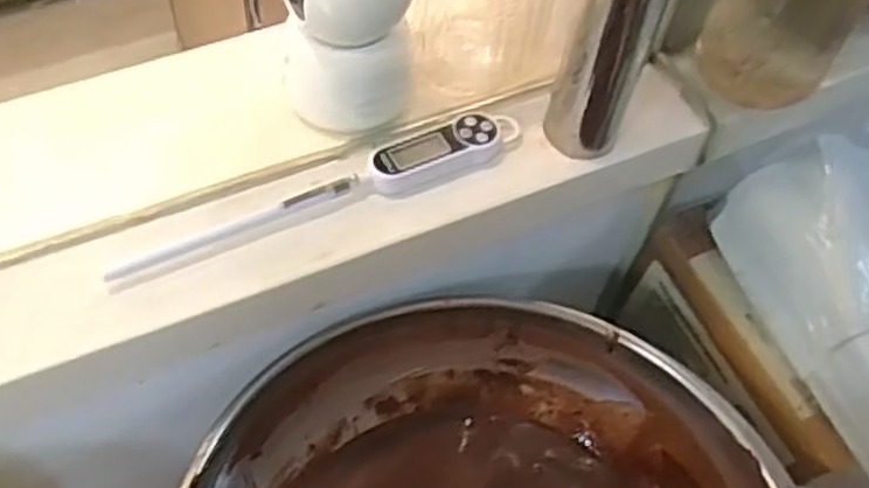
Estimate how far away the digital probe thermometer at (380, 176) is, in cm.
48.6
